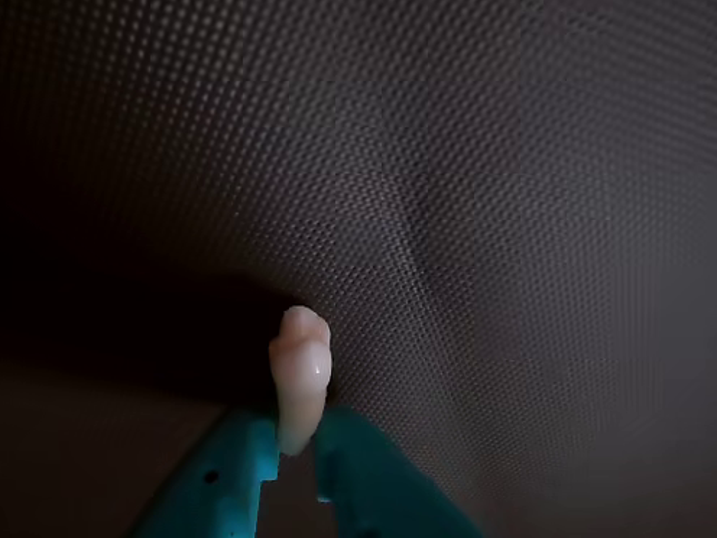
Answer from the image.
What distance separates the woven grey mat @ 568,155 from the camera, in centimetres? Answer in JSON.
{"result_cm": 10.3}
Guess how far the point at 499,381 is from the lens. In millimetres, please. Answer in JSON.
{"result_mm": 134}
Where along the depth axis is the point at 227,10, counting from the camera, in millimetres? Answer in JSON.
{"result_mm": 86}
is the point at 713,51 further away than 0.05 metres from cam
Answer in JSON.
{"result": true}
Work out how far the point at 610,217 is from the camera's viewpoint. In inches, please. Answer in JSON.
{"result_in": 4.3}
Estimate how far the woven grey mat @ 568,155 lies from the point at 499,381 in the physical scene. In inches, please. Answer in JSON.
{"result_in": 1.8}
